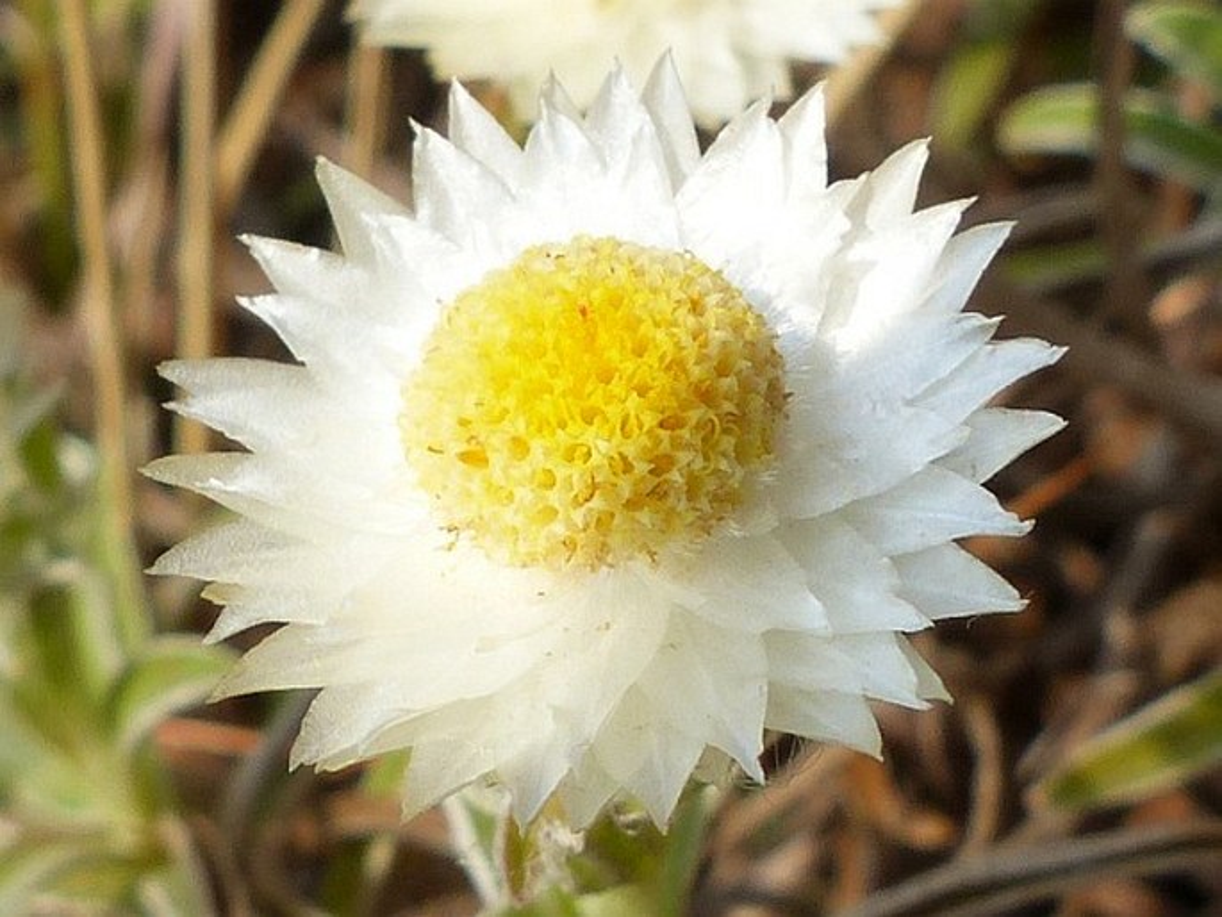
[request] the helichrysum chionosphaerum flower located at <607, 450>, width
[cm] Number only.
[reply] 2.5
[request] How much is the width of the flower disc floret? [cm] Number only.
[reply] 1.0
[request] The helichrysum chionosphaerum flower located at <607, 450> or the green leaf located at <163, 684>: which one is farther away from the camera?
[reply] green leaf
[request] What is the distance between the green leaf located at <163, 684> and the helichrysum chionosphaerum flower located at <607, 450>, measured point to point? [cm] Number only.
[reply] 3.0
